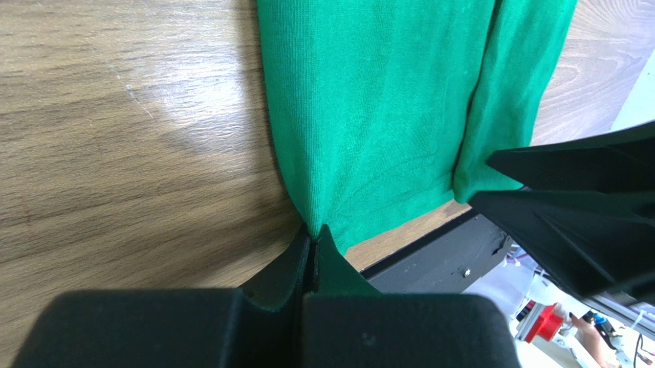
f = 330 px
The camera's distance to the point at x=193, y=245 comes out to 12.4 cm.
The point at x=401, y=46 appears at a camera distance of 14.5 cm.
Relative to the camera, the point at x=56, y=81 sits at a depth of 7.7 cm.
